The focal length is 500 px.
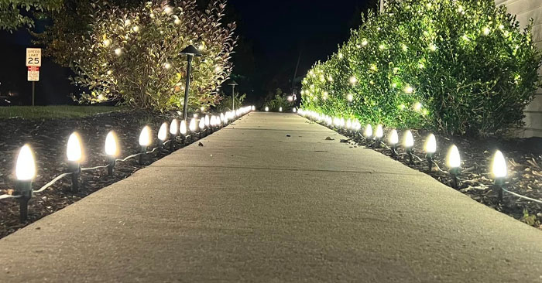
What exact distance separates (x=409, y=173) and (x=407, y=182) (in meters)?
0.99

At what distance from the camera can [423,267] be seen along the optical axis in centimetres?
375

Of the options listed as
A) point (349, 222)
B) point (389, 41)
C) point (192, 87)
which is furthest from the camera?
point (192, 87)

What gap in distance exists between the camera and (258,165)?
9.39 meters

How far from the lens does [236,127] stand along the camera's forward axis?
22.3 metres

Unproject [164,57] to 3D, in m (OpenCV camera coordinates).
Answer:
(-3.84, -3.03, 17.89)

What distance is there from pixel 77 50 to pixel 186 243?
1760 centimetres

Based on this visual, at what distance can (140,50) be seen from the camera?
17.4 metres

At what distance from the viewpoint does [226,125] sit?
24047 millimetres

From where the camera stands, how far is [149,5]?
18016 millimetres

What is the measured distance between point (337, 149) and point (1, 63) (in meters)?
47.0

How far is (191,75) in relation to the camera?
19.4 m

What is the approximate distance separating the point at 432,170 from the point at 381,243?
504 centimetres

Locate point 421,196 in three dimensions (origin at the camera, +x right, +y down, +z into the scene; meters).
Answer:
(2.02, 0.73, 6.66)

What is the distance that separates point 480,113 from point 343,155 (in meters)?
3.43

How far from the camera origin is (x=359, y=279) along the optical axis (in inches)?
137

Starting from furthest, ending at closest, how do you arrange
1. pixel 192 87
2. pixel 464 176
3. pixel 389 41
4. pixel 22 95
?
pixel 22 95
pixel 192 87
pixel 389 41
pixel 464 176

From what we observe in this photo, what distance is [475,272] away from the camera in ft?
12.1

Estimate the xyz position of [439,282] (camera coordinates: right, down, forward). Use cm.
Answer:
(118, 99, 346)

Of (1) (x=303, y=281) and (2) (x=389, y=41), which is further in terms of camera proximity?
(2) (x=389, y=41)

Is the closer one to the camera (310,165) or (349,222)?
(349,222)

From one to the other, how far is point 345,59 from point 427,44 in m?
10.4
